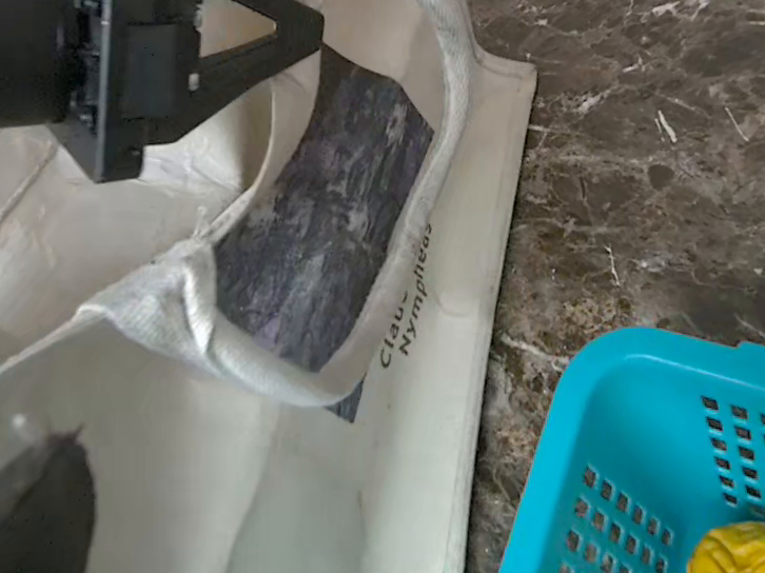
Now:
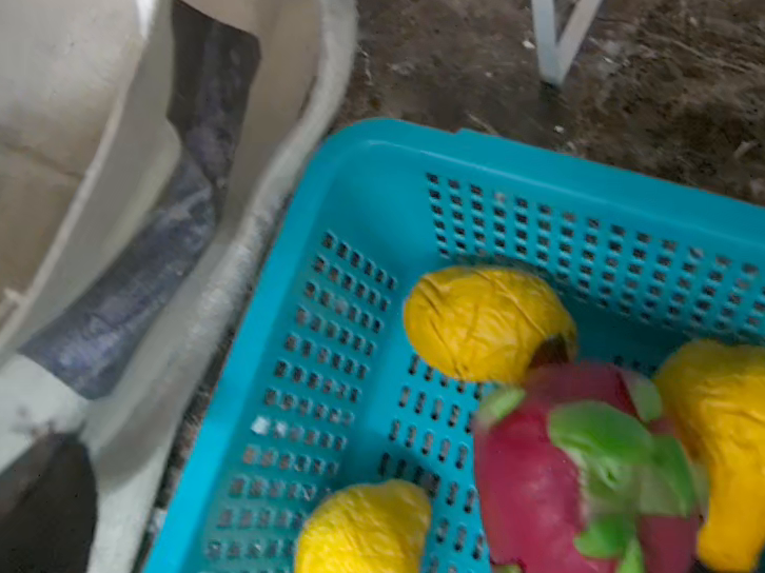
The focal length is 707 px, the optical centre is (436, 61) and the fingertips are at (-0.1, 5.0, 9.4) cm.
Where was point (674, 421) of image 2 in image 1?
out of view
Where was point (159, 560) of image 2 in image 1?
out of view
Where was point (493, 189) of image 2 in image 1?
out of view
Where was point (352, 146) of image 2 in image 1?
[610, 360]
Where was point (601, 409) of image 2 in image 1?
out of view
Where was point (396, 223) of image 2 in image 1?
[669, 459]
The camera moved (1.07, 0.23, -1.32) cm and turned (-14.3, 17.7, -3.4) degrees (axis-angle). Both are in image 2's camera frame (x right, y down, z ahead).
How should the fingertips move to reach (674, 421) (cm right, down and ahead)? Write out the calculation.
Match in image 1: out of view, so can't triangulate
Estimated depth ~ 29.3 cm
Right of the camera ~ 9.9 cm
Down from the camera ~ 14.0 cm
From the fingertips = (right, down, depth) - fingertips = (9.9, 14.0, 29.3) - (-0.1, 5.0, 9.4) = (10.0, 9.0, 19.9) cm
Is that point where the fingertips would close? no
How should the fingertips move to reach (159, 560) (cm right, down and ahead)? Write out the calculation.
Match in image 1: out of view, so can't triangulate
Estimated depth ~ 25.6 cm
Right of the camera ~ -10.1 cm
Down from the camera ~ 17.0 cm
From the fingertips = (right, down, depth) - fingertips = (-10.1, 17.0, 25.6) - (-0.1, 5.0, 9.4) = (-10.0, 12.0, 16.2) cm
Is that point where the fingertips would close? no
